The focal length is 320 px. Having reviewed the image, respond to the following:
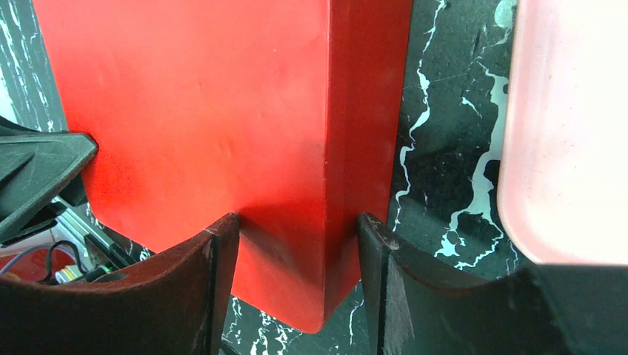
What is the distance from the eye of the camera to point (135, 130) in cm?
17.1

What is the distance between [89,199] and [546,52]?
0.284 meters

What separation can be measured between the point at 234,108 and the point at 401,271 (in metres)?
0.085

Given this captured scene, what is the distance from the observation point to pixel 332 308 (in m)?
0.144

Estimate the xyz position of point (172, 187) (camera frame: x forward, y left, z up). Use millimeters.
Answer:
(169, 75, -4)

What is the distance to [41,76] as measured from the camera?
1.349ft

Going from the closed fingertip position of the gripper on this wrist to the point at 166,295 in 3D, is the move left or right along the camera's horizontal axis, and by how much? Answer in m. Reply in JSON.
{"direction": "left", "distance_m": 0.027}

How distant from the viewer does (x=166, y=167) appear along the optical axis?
0.542 ft

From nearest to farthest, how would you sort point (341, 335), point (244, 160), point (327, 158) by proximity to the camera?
point (327, 158) < point (244, 160) < point (341, 335)

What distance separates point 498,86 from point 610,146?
43 mm

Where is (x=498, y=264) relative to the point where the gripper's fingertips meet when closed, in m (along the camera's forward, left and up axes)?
(0.003, -0.096, -0.022)

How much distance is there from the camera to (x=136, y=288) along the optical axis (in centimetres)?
6.2

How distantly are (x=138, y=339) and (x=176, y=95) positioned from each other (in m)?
0.108

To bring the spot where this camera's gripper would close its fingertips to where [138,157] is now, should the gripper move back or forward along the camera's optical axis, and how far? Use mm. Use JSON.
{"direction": "forward", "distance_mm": 29}

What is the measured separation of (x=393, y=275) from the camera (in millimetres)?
89

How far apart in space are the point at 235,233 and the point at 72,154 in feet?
0.447

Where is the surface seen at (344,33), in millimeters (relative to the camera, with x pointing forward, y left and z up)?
(100, -9, 46)

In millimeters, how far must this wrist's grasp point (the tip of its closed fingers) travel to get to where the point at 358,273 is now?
42

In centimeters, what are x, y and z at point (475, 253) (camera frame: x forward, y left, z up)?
(15.7, -7.9, -3.6)

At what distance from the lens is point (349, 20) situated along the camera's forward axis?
0.101m

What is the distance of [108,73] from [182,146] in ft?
0.209

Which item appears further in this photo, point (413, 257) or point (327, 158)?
point (327, 158)

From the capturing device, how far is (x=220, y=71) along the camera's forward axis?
0.400 feet

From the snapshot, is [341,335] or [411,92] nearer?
[411,92]

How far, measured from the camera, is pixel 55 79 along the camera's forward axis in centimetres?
20.3

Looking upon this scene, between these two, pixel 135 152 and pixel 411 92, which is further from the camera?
pixel 135 152

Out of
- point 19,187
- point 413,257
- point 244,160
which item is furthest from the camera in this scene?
point 19,187
